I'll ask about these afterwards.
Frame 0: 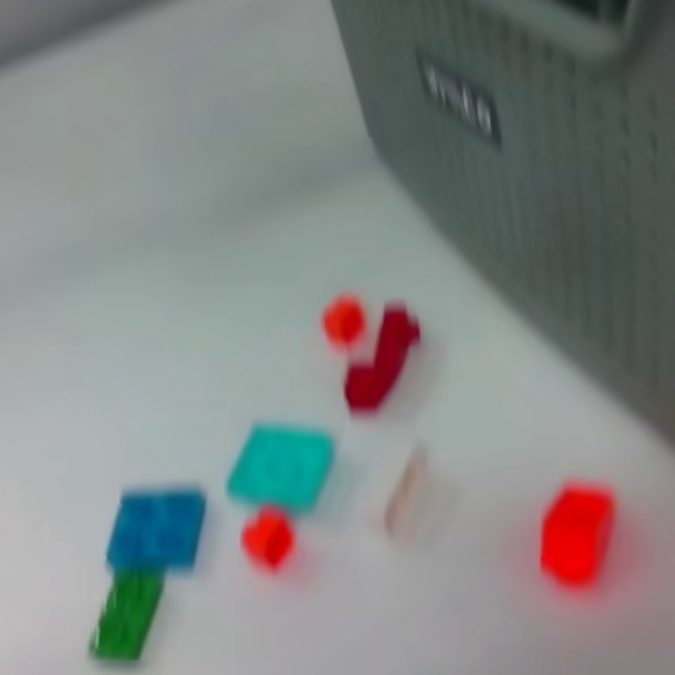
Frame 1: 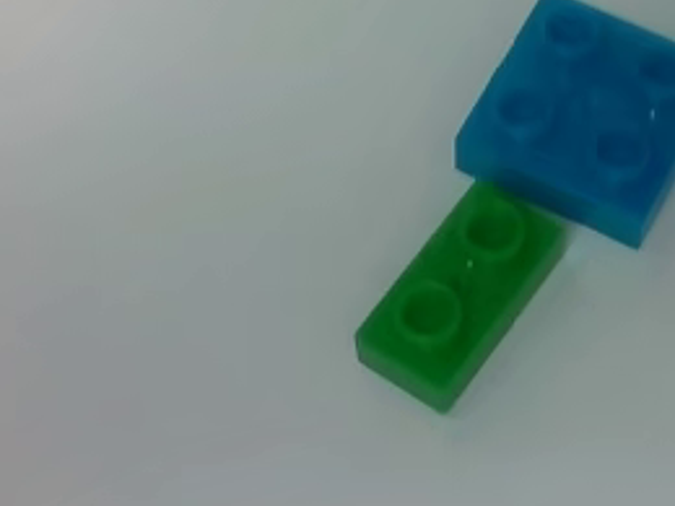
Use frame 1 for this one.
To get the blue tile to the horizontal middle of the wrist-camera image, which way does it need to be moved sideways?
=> Left
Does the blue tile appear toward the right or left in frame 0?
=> Left
